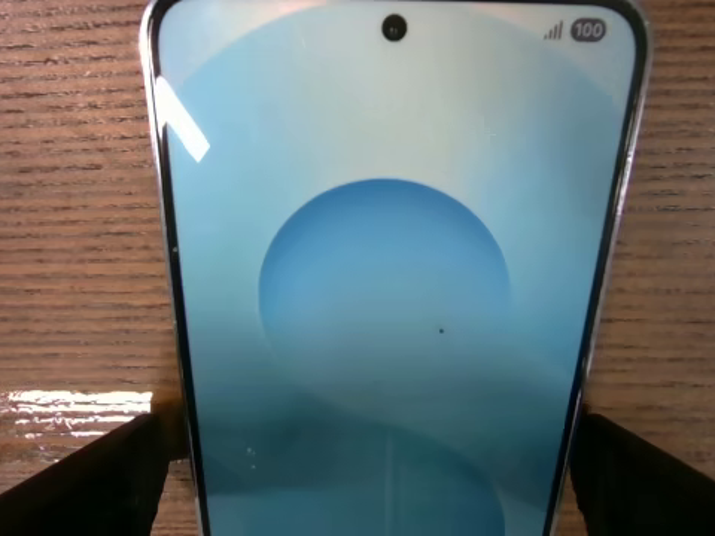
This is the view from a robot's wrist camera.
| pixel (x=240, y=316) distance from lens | 0.082 meters |
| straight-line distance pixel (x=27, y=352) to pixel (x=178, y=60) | 0.066 meters |
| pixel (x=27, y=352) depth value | 0.096 meters |
